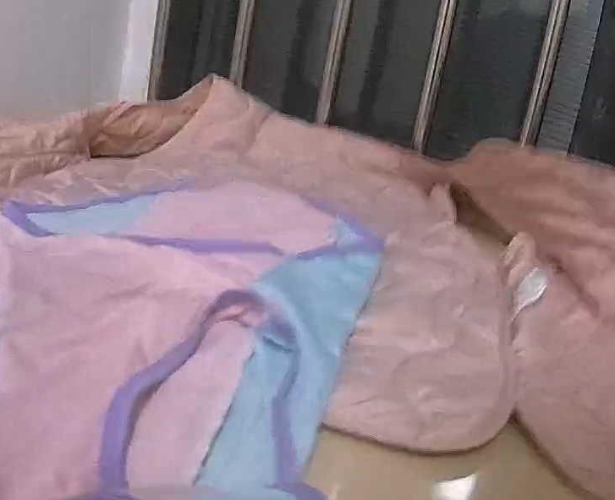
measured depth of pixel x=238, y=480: 24.1 centimeters
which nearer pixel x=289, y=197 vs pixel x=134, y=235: pixel x=134, y=235
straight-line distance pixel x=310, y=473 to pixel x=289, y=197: 39.8 centimeters
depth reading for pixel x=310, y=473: 25.7 centimeters
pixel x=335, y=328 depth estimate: 36.6 centimeters
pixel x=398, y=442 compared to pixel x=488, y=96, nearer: pixel x=398, y=442
